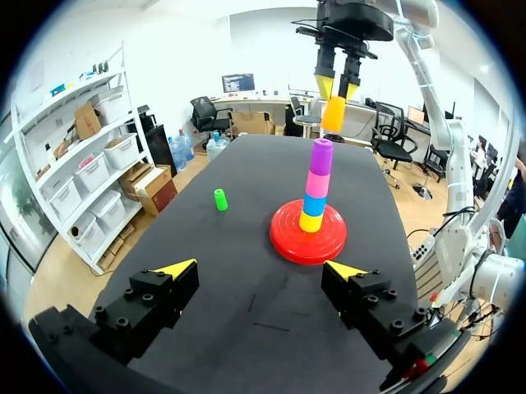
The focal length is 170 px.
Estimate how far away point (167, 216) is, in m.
0.46
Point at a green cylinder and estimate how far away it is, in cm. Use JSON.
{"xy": [220, 199], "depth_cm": 45.3}
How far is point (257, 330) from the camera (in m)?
0.23
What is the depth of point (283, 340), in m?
0.21
